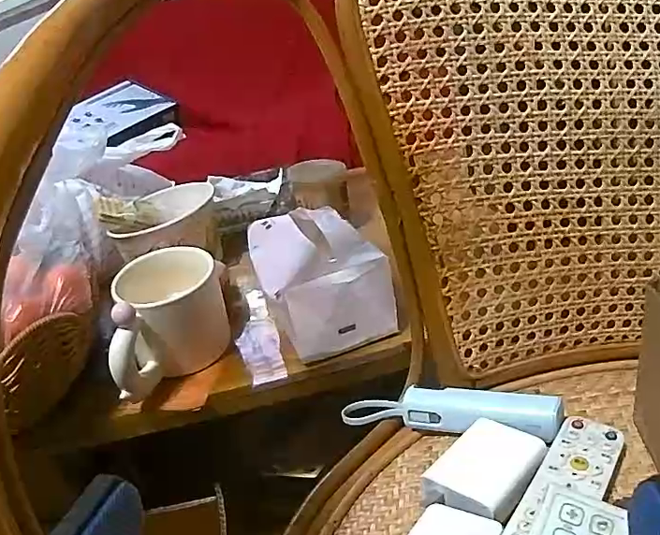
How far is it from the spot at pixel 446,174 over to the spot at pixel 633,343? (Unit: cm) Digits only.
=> 21.0
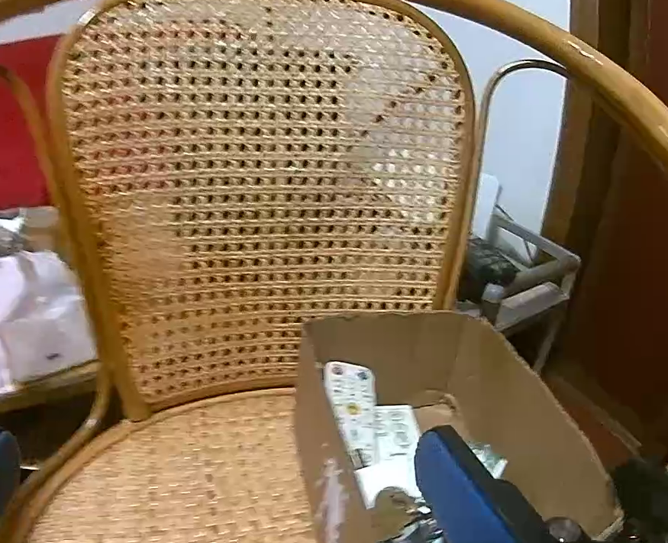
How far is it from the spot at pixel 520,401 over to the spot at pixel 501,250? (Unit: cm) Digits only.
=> 83.8
